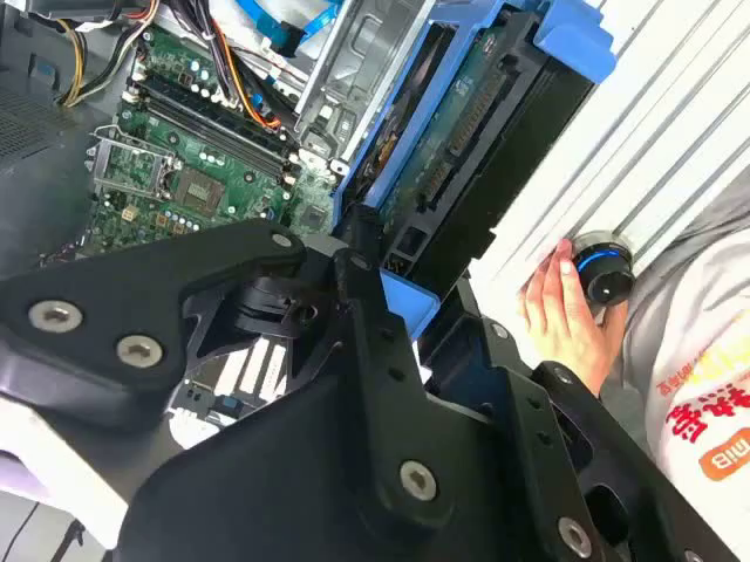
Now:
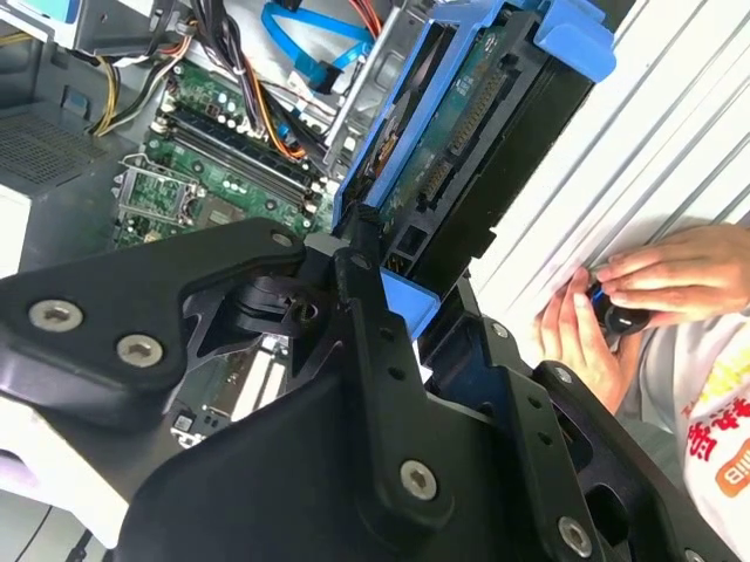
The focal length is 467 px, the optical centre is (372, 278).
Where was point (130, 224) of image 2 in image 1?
[107, 198]
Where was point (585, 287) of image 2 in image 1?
[569, 258]
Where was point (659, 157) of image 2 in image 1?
[644, 124]
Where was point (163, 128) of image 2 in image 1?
[135, 98]
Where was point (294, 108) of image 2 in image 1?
[268, 75]
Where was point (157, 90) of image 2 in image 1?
[127, 58]
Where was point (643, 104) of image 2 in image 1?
[629, 69]
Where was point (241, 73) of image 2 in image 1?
[211, 38]
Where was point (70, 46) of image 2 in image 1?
[23, 8]
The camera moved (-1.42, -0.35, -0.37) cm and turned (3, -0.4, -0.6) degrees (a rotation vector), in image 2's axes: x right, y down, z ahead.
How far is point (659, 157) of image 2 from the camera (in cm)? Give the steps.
Match in image 1: (644, 124)
Lens distortion: small
Without the rotation = (644, 124) rotated by (-3, 0.4, 0.6) degrees = (646, 153)
Shift in x = 646 − 659 = -13 px
Pixels from centre = 646 − 372 = 274 px
Depth = (focal length × move right − pixels from centre × move ahead) ÷ shift = (467 × (-1.42) − 274 × (-0.37)) ÷ (-13) = (-663.14 − (-101.38)) ÷ (-13) = -561.76 ÷ (-13) = 43.2 cm
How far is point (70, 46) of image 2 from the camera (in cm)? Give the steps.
Match in image 1: (23, 8)
Lens distortion: small
Without the rotation = (23, 8) rotated by (-3, 0.4, 0.6) degrees = (40, 37)
Shift in x = 40 − 70 = -30 px
Pixels from centre = 40 − 372 = -332 px
Depth = (focal length × move right − pixels from centre × move ahead) ÷ shift = (467 × (-1.42) − (-332) × (-0.37)) ÷ (-30) = (-663.14 − 122.84) ÷ (-30) = -785.98 ÷ (-30) = 26.2 cm
